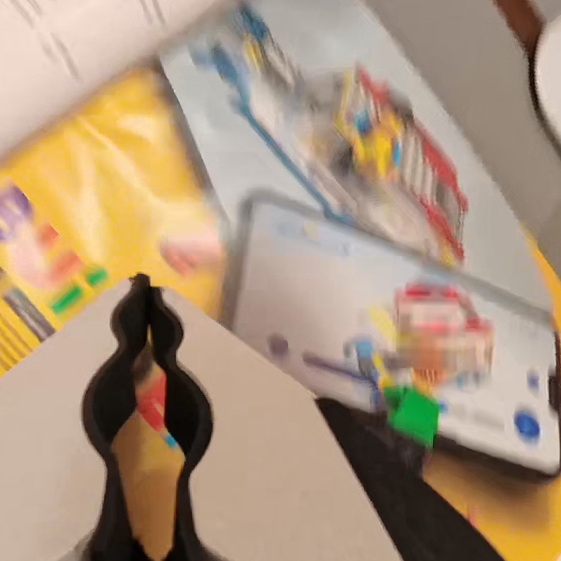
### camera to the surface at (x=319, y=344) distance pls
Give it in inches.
7.2

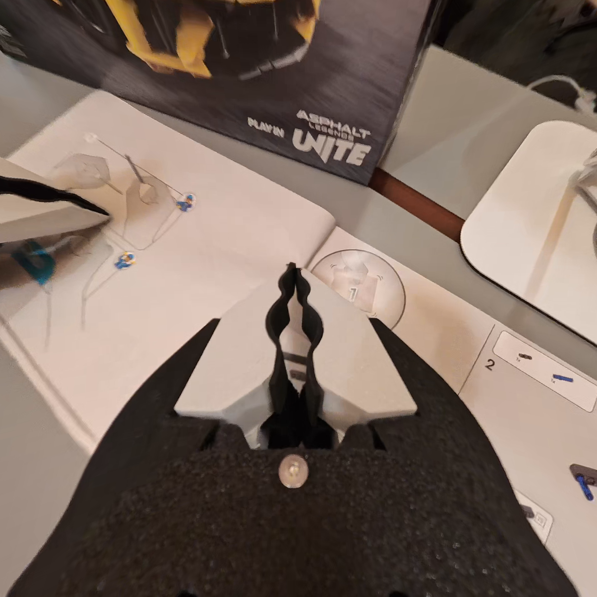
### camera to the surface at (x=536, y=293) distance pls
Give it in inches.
6.4

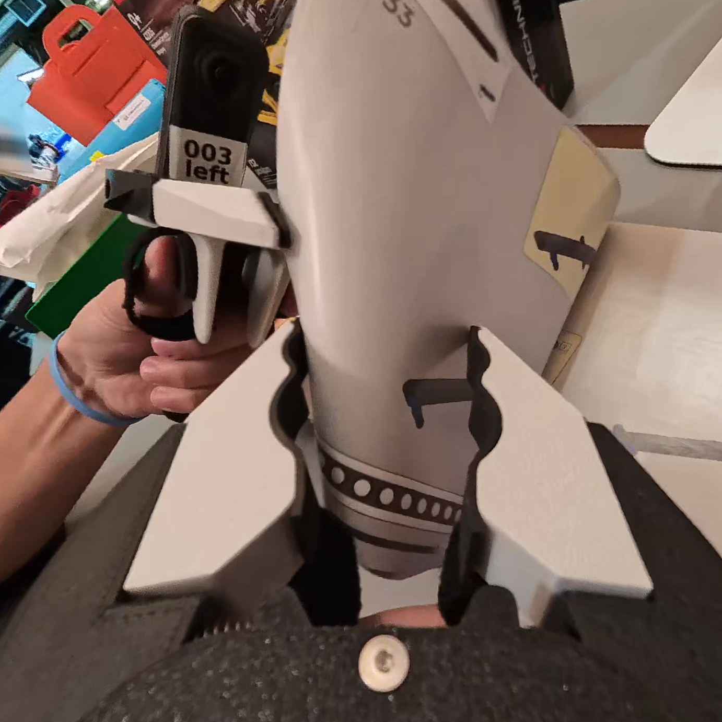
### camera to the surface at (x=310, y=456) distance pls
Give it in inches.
10.7

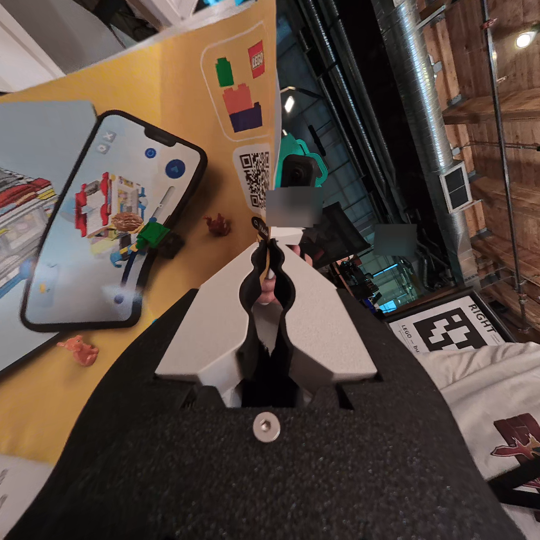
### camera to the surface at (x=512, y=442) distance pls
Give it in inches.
14.0

